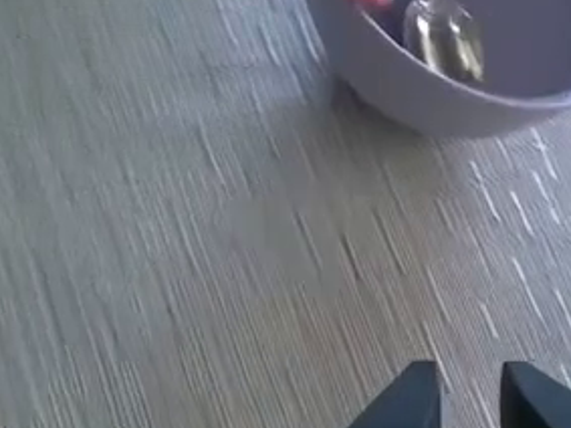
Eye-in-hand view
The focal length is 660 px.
**Question:** As seen in the photo, which lies farther from the camera: the surface at <465, 311> or the surface at <63, 317>?
**Answer:** The surface at <465, 311>

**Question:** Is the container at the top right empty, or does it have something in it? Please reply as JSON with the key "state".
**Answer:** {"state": "has something in it"}

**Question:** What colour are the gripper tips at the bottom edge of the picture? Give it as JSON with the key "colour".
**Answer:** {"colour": "black"}

**Question:** the depth at the grey woven mat at <162, 273> in centimeters?
**Answer:** 26.3 cm

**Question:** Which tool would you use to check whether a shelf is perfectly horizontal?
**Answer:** A spirit level

**Question:** Between the surface at <85, 116> and the surface at <487, 241>, what's the distance in centimeters?
**Answer:** 18.4 cm

**Question:** Distance of the lavender bowl at <545, 11> from the lens in centimeters?
**Answer:** 29.9 cm

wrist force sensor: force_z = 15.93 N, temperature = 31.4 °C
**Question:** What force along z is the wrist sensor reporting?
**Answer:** 15.93 N

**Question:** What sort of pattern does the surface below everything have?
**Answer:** It is covered in many short, thin streaks that run diagonally.

